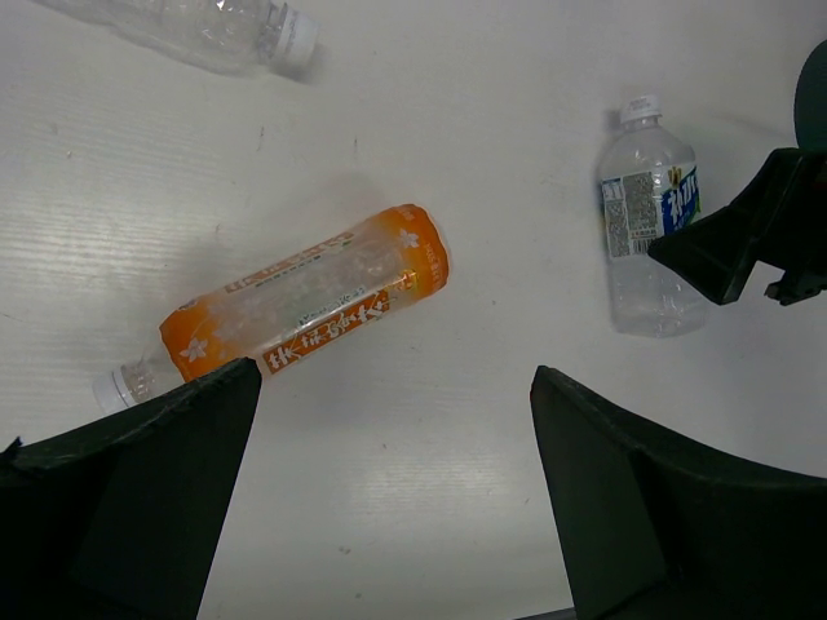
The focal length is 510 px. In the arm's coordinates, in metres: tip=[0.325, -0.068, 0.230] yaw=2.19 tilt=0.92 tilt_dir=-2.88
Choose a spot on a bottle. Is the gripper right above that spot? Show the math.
Bottle: pixel (279, 313)
Where the gripper would land: (294, 334)
Gap right in the picture ~ -0.008 m
Gap up in the picture ~ 0.012 m
Picture right, in the arm's axes = (cos(yaw), sin(yaw)) = (cos(2.19), sin(2.19)) = (-0.580, 0.814)
Picture up, in the arm's axes = (-sin(yaw), cos(yaw)) = (-0.814, -0.580)
Move = gap right * picture right + gap up * picture up = -0.008 * (-0.580, 0.814) + 0.012 * (-0.814, -0.580) = (-0.005, -0.013) m
Target = tip + move = (0.325, -0.068) + (-0.005, -0.013) = (0.320, -0.081) m
Distance to move = sqrt((-0.005)**2 + (-0.013)**2) = 0.014 m
Lined up (within 0.02 m)? 0.014 < 0.02, so yes
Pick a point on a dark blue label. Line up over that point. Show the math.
Dark blue label: pixel (679, 200)
Where the gripper would land: (294, 334)
Gap right in the picture ~ 0.301 m
Gap up in the picture ~ 0.098 m
Picture right, in the arm's axes = (cos(yaw), sin(yaw)) = (cos(2.19), sin(2.19)) = (-0.580, 0.814)
Picture up, in the arm's axes = (-sin(yaw), cos(yaw)) = (-0.814, -0.580)
Move = gap right * picture right + gap up * picture up = 0.301 * (-0.580, 0.814) + 0.098 * (-0.814, -0.580) = (-0.254, 0.188) m
Target = tip + move = (0.325, -0.068) + (-0.254, 0.188) = (0.071, 0.120) m
Distance to move = sqrt((-0.254)**2 + 0.188**2) = 0.316 m
Lined up before moving (within 0.02 m)? 0.316 >= 0.02, so no
